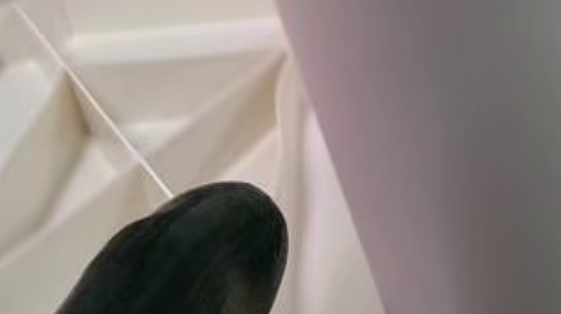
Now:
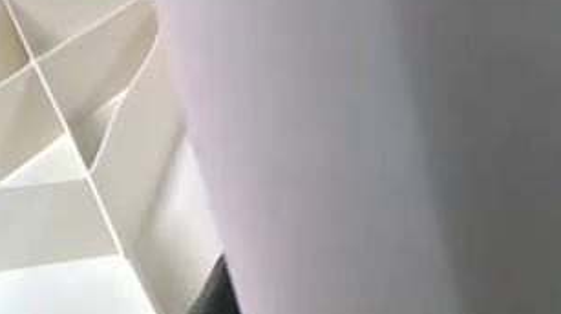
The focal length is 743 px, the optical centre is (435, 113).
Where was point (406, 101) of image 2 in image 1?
out of view
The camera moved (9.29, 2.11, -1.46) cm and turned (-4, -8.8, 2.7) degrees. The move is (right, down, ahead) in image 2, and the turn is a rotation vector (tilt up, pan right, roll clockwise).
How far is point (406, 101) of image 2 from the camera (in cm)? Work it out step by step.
Same point in image 1: out of view, so can't triangulate
Depth by eye ≈ 5.0 cm
